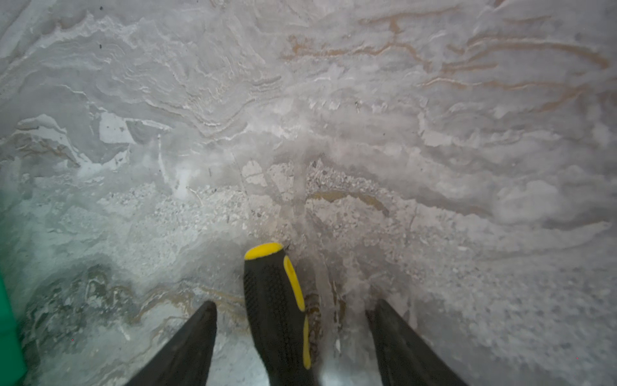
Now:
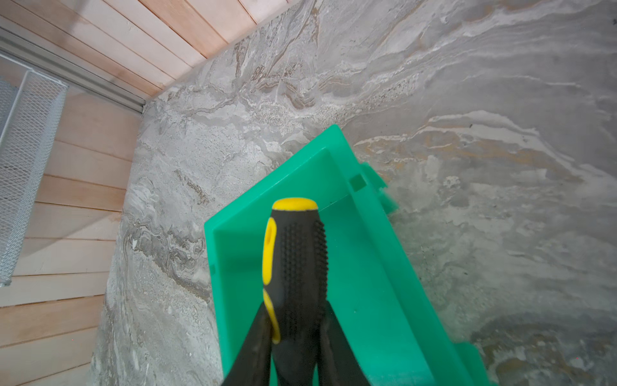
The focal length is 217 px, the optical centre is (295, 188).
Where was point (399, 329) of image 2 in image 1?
out of view
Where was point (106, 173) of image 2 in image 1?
out of view
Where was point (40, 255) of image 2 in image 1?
out of view
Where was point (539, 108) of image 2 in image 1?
[64, 114]
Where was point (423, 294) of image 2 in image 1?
moved
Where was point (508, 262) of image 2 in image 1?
[43, 237]
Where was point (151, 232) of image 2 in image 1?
out of view
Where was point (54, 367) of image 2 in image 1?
out of view
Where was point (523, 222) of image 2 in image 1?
[52, 204]
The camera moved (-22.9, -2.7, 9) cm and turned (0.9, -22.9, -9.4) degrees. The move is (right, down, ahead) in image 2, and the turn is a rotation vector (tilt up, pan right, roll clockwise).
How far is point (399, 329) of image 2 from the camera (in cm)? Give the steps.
In image 1: out of view, so can't triangulate
Estimated depth ≈ 14.2 cm
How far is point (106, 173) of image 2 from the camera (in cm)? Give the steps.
In image 1: out of view, so can't triangulate
Estimated depth ≈ 53.0 cm
